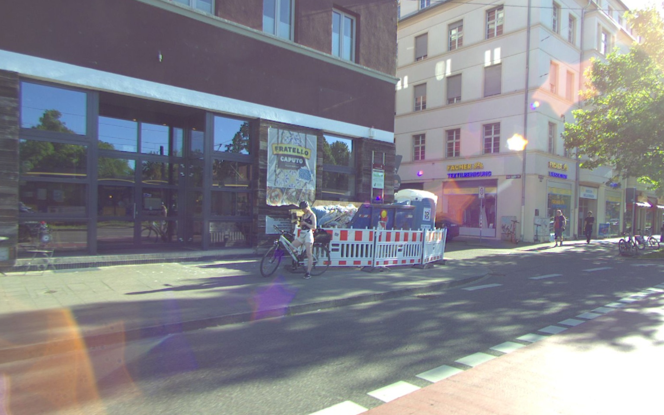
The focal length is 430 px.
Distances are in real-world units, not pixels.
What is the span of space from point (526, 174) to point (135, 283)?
22127mm

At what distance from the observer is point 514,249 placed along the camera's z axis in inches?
742

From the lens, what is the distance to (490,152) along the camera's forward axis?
26.0 metres

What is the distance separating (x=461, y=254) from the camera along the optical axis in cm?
1667

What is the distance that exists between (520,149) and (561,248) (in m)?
6.65

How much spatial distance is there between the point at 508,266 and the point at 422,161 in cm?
1711

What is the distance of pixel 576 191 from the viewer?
90.2 feet

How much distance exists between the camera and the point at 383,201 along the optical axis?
45.8 feet

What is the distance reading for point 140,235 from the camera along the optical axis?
46.7ft

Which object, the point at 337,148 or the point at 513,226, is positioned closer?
the point at 337,148

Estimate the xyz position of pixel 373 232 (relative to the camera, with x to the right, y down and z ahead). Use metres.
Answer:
(1.05, 0.62, 10.98)

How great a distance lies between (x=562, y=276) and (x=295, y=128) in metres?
8.46

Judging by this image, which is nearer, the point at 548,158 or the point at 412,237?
the point at 412,237

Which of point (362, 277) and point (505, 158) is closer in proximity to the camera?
point (362, 277)

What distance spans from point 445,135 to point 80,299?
25500 mm

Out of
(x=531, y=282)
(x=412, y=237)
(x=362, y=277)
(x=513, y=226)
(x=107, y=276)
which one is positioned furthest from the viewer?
(x=513, y=226)

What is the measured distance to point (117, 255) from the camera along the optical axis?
32.6 feet

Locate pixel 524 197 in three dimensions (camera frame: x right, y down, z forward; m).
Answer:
(10.94, -0.53, 24.46)

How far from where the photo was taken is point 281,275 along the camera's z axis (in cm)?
957

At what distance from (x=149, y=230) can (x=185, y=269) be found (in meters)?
5.59

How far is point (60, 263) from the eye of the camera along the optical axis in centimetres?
916

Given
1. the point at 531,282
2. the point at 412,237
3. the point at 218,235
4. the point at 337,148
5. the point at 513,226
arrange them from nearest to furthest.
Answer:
the point at 531,282 → the point at 412,237 → the point at 218,235 → the point at 337,148 → the point at 513,226

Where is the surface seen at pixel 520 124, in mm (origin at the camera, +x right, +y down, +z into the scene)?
(10778, -4577, 24736)
